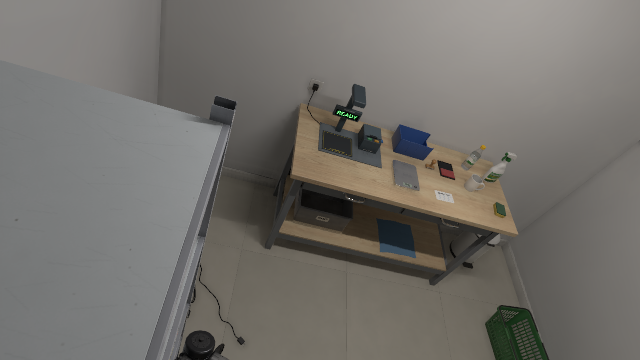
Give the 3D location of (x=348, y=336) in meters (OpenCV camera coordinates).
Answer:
(0.192, 1.052, 2.606)

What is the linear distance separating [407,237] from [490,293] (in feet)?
3.10

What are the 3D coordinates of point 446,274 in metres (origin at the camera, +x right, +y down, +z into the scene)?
(0.971, 0.725, 2.976)

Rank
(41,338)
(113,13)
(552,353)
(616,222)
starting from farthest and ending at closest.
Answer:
(552,353)
(616,222)
(113,13)
(41,338)

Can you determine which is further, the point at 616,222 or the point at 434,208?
the point at 616,222

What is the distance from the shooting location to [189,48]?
2.32 m

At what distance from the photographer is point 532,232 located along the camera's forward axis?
3.38 meters

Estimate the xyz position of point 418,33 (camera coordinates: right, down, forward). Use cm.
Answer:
(55.5, -82.6, 218.5)

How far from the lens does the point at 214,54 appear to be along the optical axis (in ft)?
7.67

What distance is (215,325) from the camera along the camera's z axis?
7.758 ft

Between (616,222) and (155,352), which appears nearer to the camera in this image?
(155,352)

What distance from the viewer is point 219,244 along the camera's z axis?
107.11 inches

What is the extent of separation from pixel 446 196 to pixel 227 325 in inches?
62.37

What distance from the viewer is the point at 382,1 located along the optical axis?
2.06 meters

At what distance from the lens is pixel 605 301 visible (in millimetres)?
2621

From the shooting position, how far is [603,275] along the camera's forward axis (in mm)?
2680

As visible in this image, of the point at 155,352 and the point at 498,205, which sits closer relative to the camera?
the point at 155,352

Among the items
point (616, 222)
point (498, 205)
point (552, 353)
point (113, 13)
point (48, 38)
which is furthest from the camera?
point (552, 353)

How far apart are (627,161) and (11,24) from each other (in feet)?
11.24

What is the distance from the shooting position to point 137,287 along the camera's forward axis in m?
0.56

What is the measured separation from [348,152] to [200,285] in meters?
1.27

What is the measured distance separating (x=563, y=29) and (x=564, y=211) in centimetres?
159.5

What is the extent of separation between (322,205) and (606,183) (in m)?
2.08
